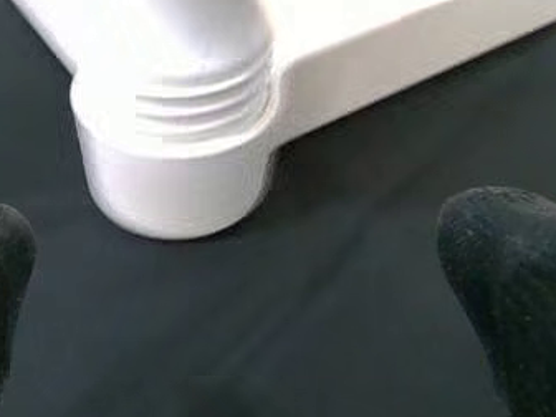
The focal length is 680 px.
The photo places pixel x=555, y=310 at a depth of 83 millimetres.
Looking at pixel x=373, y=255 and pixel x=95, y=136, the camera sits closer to pixel x=95, y=136.
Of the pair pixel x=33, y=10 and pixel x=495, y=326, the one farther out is pixel x=33, y=10.
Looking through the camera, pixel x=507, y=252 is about 85 millimetres away.
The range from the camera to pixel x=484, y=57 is 272 millimetres.
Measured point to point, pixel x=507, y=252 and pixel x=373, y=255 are 112 millimetres apart.
